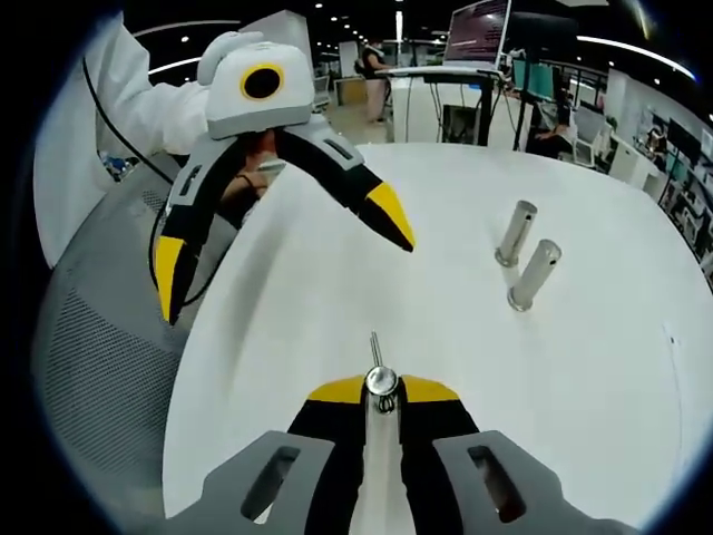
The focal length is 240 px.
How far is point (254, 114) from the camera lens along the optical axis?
0.115 metres

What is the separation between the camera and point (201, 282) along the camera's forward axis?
0.760 feet

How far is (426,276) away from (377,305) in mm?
52

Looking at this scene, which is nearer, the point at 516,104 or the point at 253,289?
the point at 253,289

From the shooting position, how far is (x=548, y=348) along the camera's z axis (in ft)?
0.480

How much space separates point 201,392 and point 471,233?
311mm

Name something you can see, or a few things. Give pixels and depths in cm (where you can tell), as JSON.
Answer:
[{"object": "grey mesh chair", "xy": [100, 368]}, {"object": "held pin", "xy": [382, 382], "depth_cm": 9.6}]

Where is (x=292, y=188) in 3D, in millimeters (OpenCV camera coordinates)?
(-125, -132, 342)

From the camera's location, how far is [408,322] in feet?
0.588

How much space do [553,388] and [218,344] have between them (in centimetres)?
28.4

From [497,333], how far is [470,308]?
32mm

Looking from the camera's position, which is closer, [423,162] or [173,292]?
[173,292]

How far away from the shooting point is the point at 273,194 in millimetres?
340

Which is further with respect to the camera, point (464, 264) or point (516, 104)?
point (516, 104)

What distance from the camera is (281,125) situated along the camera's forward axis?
0.140 metres

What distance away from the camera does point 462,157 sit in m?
0.379

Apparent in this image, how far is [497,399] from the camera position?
0.130m

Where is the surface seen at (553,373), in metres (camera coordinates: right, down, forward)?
(0.143, 0.080, 0.132)
